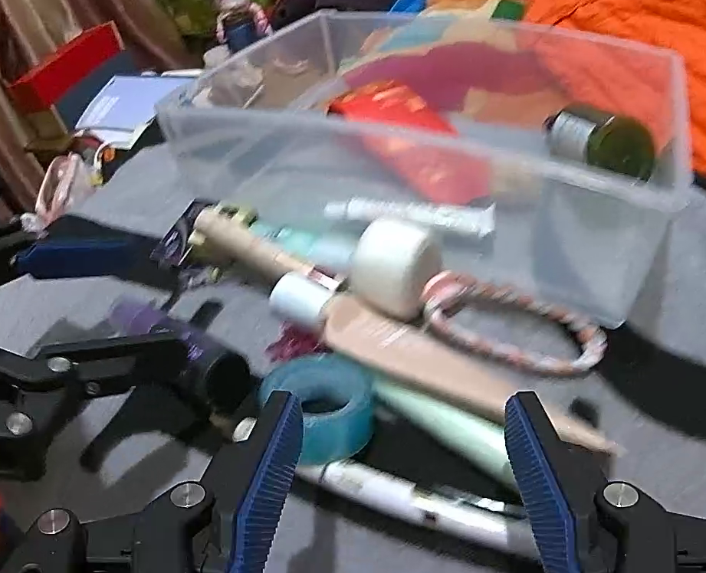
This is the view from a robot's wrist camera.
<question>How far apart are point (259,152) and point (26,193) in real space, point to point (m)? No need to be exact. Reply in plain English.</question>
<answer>roughly 1.78 m</answer>
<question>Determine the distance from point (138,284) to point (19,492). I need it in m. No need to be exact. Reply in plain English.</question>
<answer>Close to 0.13 m.</answer>
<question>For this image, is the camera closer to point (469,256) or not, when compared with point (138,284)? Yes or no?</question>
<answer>yes</answer>
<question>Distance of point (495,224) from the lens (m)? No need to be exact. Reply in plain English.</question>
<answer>0.17 m.</answer>
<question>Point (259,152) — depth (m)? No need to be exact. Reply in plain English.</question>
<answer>Maybe 0.22 m.</answer>
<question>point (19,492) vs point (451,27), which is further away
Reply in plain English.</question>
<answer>Point (451,27), by depth.</answer>
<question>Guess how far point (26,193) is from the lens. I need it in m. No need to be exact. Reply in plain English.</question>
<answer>It's 1.48 m away.</answer>
